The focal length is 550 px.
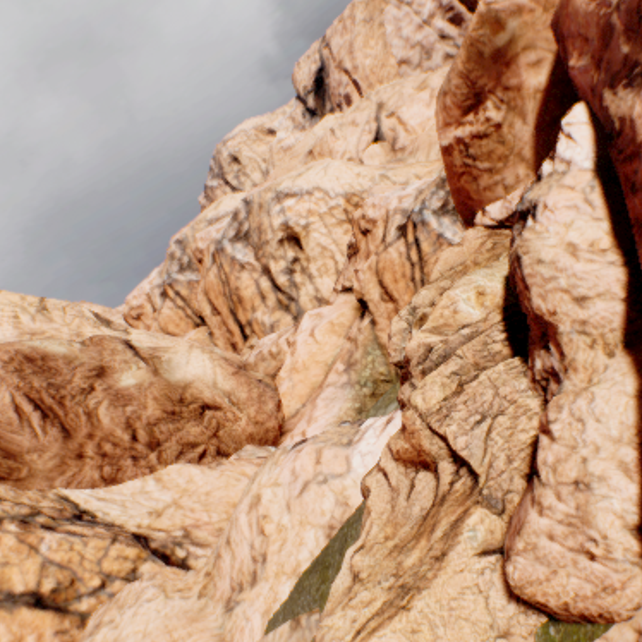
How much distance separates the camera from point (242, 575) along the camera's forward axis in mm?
12407

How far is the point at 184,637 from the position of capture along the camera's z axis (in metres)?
11.9

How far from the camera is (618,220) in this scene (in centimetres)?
550

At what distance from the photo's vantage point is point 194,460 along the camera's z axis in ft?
82.2

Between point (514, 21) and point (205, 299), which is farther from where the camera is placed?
point (205, 299)

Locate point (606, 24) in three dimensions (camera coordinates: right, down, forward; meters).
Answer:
(2.93, -2.99, 5.68)

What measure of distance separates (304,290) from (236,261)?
7271 millimetres

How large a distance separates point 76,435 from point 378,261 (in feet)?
53.9

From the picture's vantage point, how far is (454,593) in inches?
242

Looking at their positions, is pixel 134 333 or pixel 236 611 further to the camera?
pixel 134 333

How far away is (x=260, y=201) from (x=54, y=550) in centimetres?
3632

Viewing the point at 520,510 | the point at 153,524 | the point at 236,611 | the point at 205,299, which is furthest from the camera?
the point at 205,299

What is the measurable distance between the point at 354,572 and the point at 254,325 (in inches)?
1607

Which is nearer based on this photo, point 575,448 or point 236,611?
point 575,448

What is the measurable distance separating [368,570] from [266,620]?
14.5ft

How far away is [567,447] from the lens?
5146mm

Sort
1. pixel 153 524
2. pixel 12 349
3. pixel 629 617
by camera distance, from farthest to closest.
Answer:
pixel 12 349 → pixel 153 524 → pixel 629 617

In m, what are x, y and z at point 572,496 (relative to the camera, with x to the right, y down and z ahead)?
(2.42, 1.70, 4.98)

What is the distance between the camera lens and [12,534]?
16.5m

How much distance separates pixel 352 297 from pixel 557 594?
29928 millimetres

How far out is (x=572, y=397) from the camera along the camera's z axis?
5299 millimetres

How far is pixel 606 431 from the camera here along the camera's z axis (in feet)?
16.2

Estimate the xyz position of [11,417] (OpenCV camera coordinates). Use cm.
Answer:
(-1131, 367, 2088)
